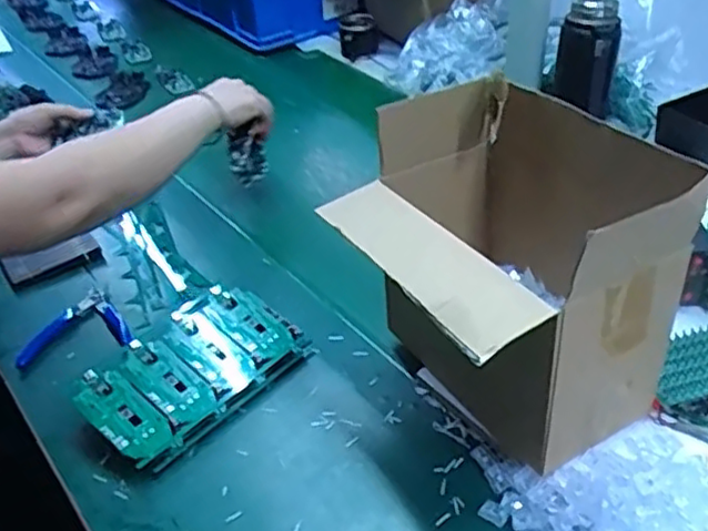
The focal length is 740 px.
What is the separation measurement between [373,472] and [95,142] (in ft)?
1.27

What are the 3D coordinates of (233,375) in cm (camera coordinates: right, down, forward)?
(-10.7, 9.8, 65.8)

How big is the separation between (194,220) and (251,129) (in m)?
0.13

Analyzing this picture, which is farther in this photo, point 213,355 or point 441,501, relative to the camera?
point 213,355

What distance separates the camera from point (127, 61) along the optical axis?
4.408ft

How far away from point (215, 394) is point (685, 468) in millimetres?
388

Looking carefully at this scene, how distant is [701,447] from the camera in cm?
57.0

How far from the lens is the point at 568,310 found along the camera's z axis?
467 millimetres

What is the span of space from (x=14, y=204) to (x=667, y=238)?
0.54 m

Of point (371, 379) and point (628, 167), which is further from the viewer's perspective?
point (371, 379)

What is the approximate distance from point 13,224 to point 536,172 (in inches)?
18.50

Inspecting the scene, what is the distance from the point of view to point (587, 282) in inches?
18.07

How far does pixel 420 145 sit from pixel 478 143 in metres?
0.07

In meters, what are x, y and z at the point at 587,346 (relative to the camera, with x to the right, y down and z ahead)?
(0.163, 0.056, 0.501)

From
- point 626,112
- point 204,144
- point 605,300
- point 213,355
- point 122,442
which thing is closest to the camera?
point 605,300

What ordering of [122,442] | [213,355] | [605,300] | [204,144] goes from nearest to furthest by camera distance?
1. [605,300]
2. [122,442]
3. [213,355]
4. [204,144]

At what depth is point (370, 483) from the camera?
589 millimetres

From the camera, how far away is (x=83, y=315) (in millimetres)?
753

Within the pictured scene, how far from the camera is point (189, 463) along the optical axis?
60.8cm

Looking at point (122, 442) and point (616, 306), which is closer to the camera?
point (616, 306)

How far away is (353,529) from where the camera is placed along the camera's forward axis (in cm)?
55.6

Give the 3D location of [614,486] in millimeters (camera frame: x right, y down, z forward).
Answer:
(191, 162, 521)

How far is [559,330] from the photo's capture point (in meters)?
0.47
